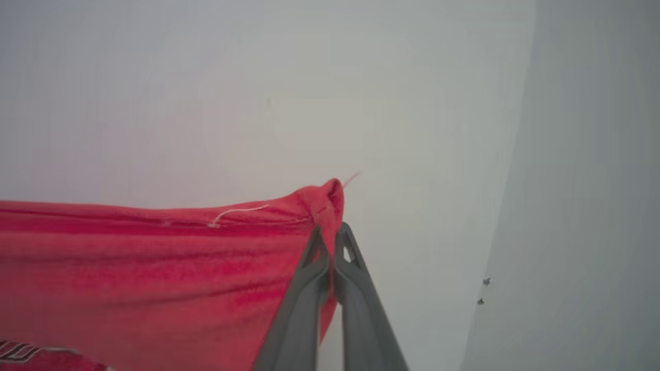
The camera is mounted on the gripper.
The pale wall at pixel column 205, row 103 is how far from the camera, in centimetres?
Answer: 23.4 cm
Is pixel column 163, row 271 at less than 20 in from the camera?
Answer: yes
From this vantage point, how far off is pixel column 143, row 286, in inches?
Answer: 7.6 in
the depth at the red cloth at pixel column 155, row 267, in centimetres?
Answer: 19.5 cm
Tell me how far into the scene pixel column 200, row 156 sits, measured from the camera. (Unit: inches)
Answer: 9.4 in
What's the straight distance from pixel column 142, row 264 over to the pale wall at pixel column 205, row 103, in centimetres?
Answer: 14.6 cm
